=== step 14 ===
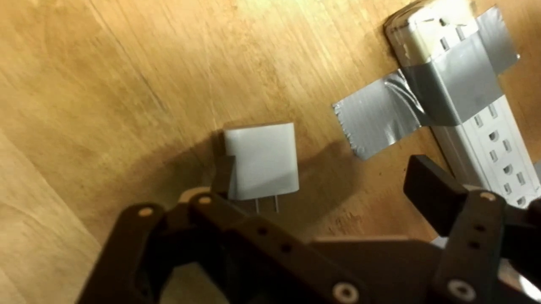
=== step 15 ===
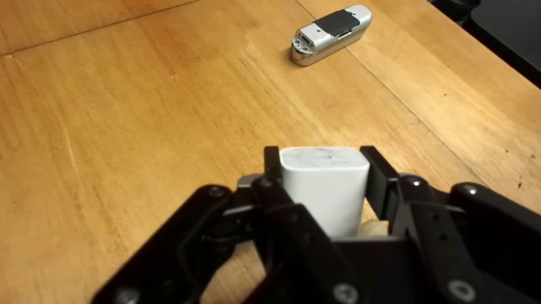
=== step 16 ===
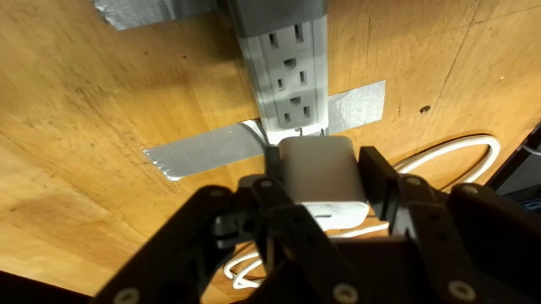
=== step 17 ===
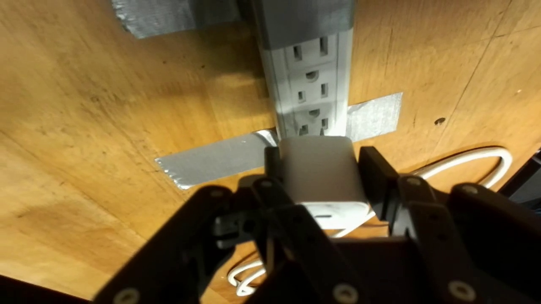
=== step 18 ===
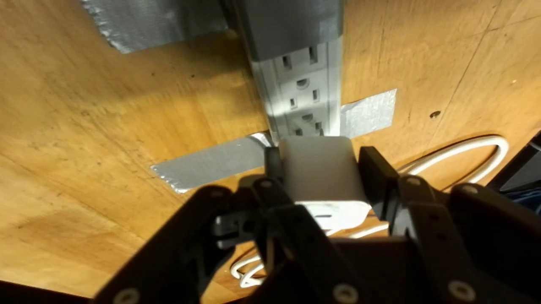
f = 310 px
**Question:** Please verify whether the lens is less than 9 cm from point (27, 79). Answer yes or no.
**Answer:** No

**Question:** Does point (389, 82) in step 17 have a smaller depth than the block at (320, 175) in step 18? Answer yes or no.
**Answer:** No

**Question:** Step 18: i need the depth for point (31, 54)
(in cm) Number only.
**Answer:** 14.1

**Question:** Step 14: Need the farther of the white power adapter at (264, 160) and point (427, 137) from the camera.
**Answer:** point (427, 137)

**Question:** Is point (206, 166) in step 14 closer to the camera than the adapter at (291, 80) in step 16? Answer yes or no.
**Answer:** No

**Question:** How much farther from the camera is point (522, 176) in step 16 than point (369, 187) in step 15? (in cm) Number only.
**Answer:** 29.3

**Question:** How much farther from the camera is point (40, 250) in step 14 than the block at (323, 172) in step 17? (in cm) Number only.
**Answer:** 3.0

